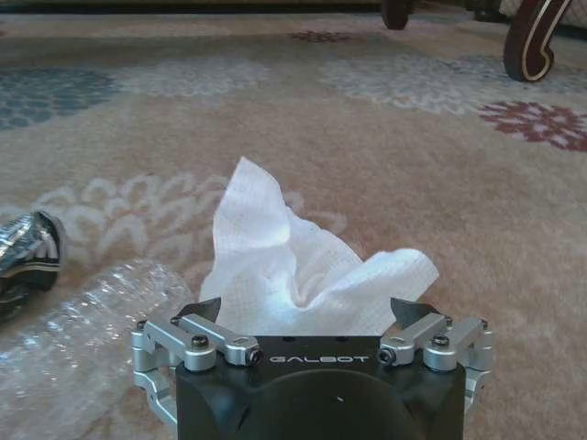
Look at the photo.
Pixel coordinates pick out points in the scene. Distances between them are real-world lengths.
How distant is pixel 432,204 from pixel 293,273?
20.8 centimetres
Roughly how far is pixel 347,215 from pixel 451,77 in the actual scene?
59.7 centimetres
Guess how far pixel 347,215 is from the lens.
35.4 centimetres
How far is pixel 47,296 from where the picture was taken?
26.4 centimetres
